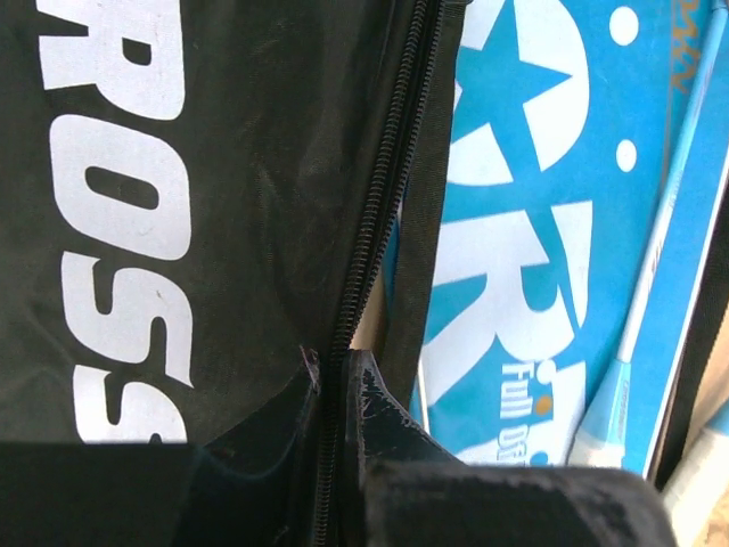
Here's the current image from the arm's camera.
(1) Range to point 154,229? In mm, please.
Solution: 194 mm
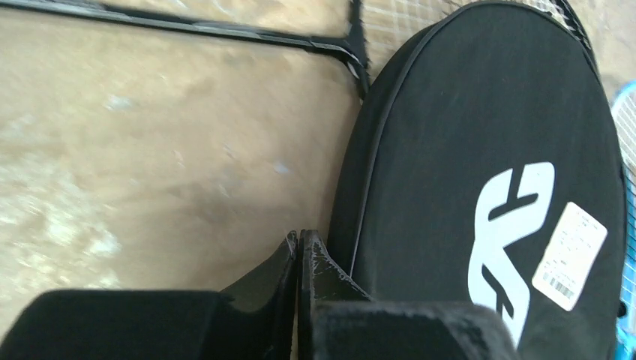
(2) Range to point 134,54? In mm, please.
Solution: 124 mm
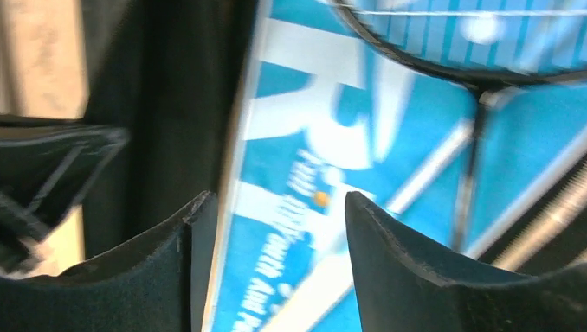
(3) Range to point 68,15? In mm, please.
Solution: 356 mm
